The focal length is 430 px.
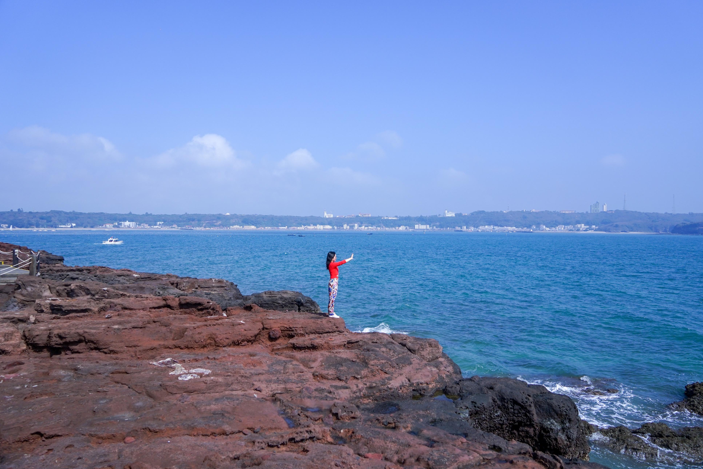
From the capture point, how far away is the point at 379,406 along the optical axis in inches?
267

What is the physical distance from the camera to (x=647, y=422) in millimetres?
9869

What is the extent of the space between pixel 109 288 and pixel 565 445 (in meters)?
12.4

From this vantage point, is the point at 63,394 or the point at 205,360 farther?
the point at 205,360

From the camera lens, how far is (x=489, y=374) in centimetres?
1271

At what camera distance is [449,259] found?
5736cm

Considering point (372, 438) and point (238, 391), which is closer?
point (372, 438)

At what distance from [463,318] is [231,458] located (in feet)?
55.9

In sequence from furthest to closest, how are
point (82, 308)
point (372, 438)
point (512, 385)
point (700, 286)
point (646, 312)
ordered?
point (700, 286) > point (646, 312) > point (82, 308) > point (512, 385) > point (372, 438)

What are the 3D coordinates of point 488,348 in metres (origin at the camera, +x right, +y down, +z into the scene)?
(4.95, 4.13, 15.37)

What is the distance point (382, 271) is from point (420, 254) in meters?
27.6

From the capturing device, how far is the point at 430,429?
5940 millimetres

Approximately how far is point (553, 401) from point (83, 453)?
22.6ft

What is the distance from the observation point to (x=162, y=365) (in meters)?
7.09

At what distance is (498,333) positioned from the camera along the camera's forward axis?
690 inches

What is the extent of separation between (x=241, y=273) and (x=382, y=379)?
31153 mm

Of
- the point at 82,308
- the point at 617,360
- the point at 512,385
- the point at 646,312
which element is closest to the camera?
the point at 512,385

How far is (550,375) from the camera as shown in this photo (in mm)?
12962

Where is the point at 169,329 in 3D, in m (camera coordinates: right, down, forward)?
(-3.53, 1.86, 8.32)

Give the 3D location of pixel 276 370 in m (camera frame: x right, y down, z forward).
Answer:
(-1.30, 2.35, 7.32)

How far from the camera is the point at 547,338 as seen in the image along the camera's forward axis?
1694 centimetres

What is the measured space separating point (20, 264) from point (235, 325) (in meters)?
17.5

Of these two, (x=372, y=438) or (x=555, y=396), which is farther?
(x=555, y=396)
